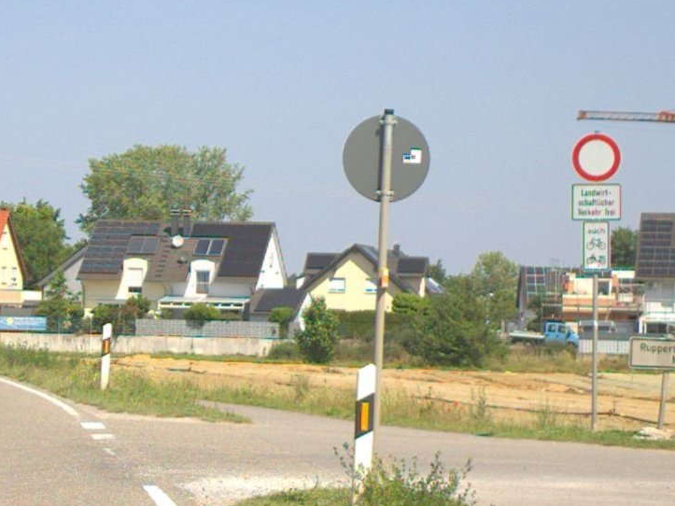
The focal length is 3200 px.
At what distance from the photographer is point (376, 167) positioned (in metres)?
22.0

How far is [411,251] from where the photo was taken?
2190cm

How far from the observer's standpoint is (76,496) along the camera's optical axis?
23.8 meters

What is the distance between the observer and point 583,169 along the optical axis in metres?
38.4

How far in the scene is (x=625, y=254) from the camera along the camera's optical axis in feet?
126

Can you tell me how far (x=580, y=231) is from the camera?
3846cm

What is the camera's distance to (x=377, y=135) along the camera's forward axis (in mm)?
21954

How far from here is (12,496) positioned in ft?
78.0

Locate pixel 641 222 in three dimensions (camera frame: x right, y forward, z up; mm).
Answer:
(3581, 38112, 354)

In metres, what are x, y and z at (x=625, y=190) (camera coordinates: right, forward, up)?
(3.41, 38.36, 0.73)

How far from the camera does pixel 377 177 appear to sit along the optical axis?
2191 cm
